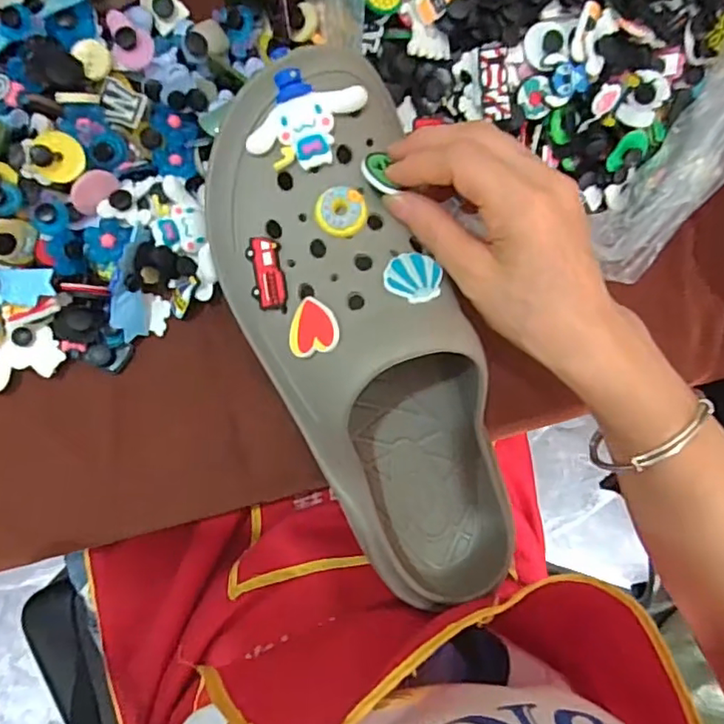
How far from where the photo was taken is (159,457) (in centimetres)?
33.3

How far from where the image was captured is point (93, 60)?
0.989ft

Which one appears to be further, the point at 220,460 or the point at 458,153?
the point at 220,460

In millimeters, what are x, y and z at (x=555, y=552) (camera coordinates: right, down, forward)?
(350, 344, 1040)

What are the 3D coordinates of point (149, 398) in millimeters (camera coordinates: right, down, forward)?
(-122, 21, 331)

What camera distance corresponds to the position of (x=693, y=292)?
375 millimetres

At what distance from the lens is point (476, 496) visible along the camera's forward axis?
338 millimetres

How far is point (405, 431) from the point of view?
333 millimetres

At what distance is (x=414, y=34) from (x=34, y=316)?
0.832 ft

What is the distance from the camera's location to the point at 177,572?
38.8 cm

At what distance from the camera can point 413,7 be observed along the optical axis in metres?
0.306

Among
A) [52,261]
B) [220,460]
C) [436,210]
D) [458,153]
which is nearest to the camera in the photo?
[458,153]

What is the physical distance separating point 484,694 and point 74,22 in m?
0.372

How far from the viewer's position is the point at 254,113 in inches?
10.50

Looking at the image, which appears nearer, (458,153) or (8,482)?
(458,153)

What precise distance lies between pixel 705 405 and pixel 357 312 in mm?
168

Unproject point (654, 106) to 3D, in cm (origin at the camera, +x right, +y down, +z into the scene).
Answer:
(16.7, -14.6, 32.9)

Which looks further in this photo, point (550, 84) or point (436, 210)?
point (550, 84)

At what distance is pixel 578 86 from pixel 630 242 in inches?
3.86

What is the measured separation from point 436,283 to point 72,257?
196 mm

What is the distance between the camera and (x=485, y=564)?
333mm

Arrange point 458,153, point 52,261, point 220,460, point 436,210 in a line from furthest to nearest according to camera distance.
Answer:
point 220,460 → point 52,261 → point 436,210 → point 458,153

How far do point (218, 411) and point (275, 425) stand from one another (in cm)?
3.4
